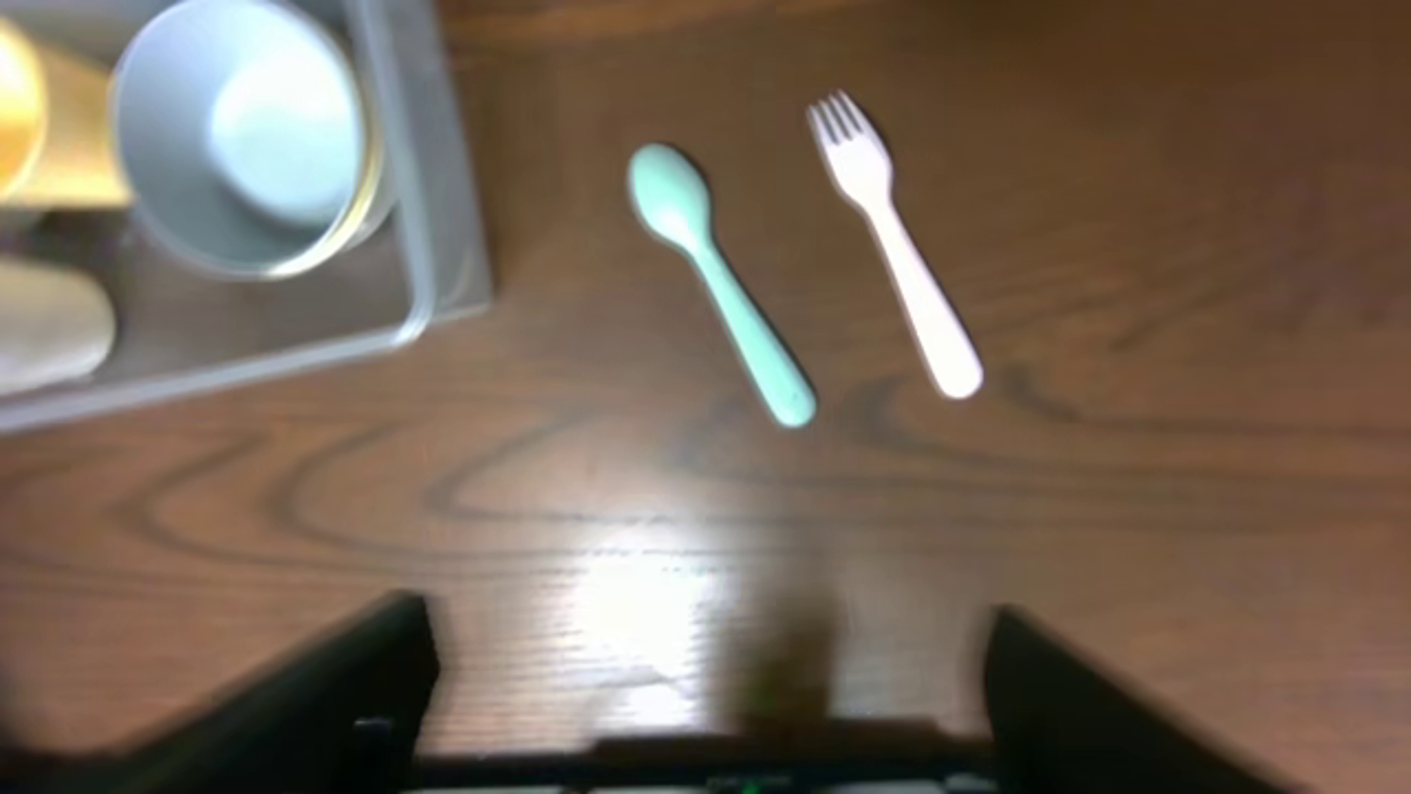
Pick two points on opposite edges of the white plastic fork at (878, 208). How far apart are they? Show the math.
True size ≈ 15.9 cm
Opposite edges: (830, 98), (962, 397)
Size in pixels = sqrt((962 - 830)^2 + (397 - 98)^2) = 327 px
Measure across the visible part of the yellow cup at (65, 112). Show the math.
True size ≈ 6.5 cm
Opposite edges: (65, 54), (65, 206)
Size in pixels = 206 - 54 = 152 px
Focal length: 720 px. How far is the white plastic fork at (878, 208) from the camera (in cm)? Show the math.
Distance from the camera = focal length * true size / size in pixels = 720 * 15.9 / 327 = 35.0 cm
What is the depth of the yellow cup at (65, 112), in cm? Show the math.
Distance from the camera = focal length * true size / size in pixels = 720 * 6.5 / 152 = 30.8 cm
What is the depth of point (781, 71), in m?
0.347
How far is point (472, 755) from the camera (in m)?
0.415
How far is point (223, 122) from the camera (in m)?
0.355
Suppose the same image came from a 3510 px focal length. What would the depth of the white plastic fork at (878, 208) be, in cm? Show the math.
Distance from the camera = focal length * true size / size in pixels = 3510 * 15.9 / 327 = 170.7 cm
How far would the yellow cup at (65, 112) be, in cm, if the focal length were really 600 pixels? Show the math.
Distance from the camera = focal length * true size / size in pixels = 600 * 6.5 / 152 = 25.7 cm
